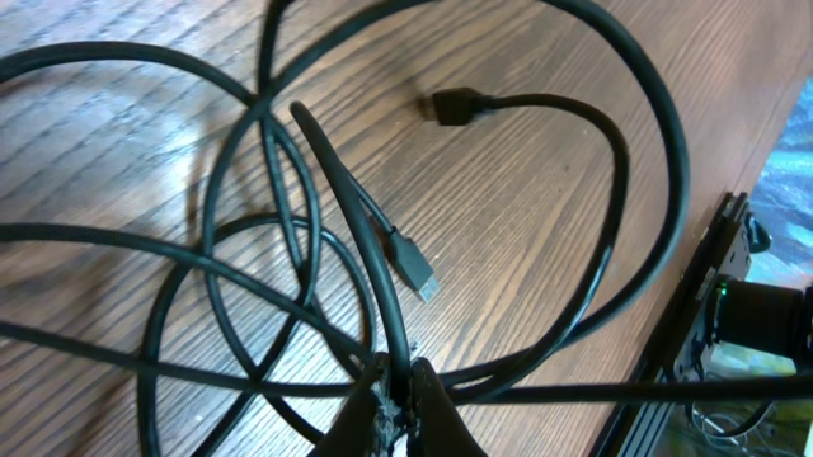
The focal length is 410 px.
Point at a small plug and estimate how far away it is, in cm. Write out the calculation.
Location: (410, 264)
Edge pixels: (398, 275), (424, 257)
Size in pixels = sqrt((424 - 398)^2 + (275 - 257)^2) = 32 px
Actual size ≈ 1.6 cm
Distance from the camera = focal length * actual size / size in pixels = 410 * 1.6 / 32 = 20.5 cm
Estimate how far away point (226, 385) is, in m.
0.16
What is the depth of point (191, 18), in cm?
14.3
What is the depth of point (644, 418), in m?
0.36
